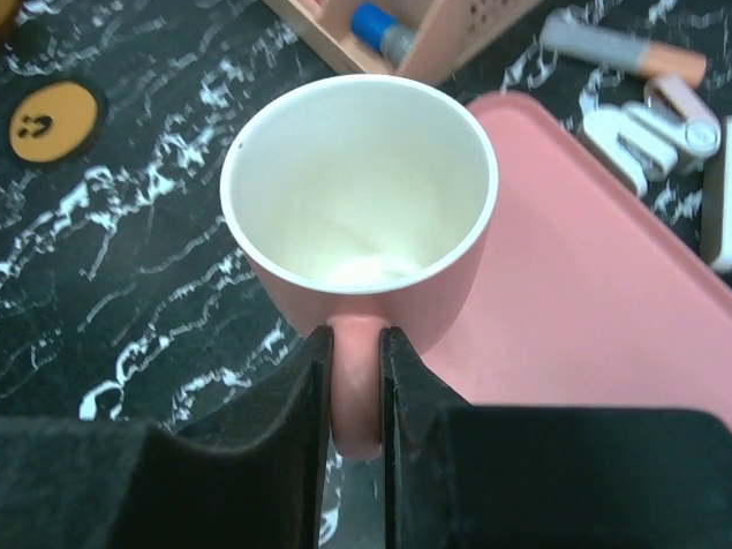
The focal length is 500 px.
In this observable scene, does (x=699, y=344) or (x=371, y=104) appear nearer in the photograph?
(x=371, y=104)

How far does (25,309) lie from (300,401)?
38.0cm

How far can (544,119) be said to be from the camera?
357 millimetres

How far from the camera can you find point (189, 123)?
1.324 feet

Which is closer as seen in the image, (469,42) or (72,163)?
(469,42)

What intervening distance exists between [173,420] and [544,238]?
285 millimetres

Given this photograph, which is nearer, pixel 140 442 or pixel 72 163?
pixel 140 442

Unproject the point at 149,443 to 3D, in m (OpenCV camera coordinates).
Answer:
(-0.015, 0.011, 0.034)

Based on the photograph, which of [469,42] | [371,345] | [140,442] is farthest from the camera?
[469,42]

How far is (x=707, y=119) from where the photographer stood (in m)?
0.329

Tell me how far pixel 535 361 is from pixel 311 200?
0.206 meters

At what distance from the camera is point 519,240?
1.132ft

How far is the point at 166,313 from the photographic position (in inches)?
14.39

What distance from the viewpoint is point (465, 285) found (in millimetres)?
149

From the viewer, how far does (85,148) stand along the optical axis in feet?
1.340

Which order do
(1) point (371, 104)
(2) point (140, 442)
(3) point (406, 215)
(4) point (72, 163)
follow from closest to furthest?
(2) point (140, 442)
(1) point (371, 104)
(3) point (406, 215)
(4) point (72, 163)

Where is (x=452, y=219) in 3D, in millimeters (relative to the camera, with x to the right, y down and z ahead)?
(31, -20, 178)

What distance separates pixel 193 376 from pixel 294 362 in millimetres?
267

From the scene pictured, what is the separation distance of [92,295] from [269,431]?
1.184ft

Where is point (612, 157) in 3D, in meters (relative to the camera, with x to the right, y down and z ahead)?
(0.166, -0.079, 0.329)

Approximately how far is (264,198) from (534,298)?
0.226 meters

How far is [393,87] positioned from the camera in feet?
0.532

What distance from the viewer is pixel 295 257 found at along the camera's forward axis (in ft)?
0.625
